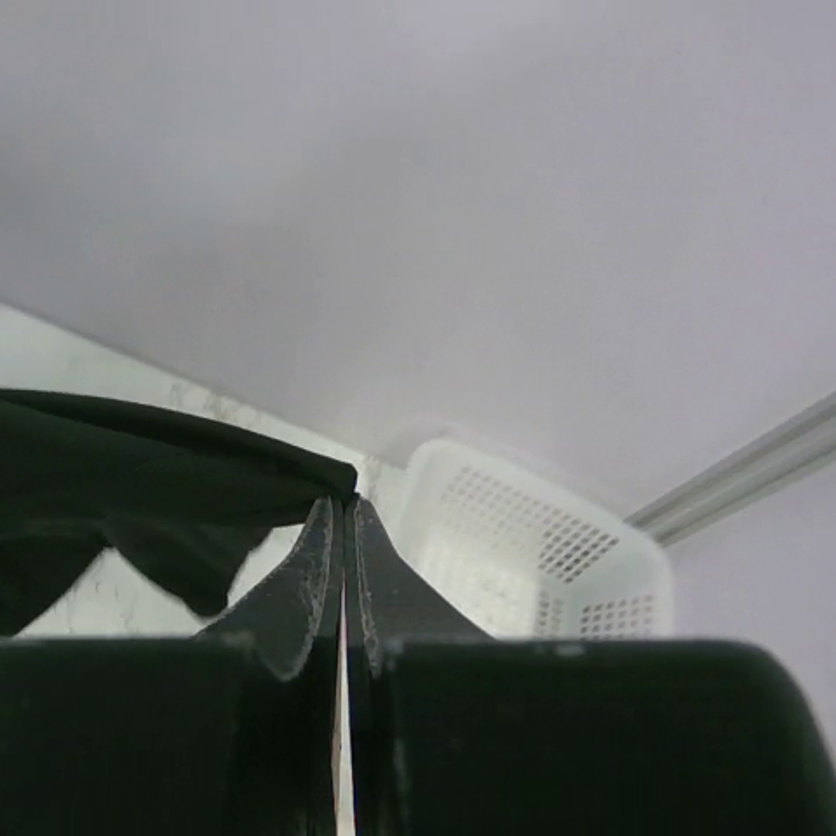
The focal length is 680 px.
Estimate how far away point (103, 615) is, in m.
0.549
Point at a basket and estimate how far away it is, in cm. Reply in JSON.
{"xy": [525, 556], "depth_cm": 67.0}
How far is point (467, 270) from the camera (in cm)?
47.7
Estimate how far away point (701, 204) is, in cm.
38.8
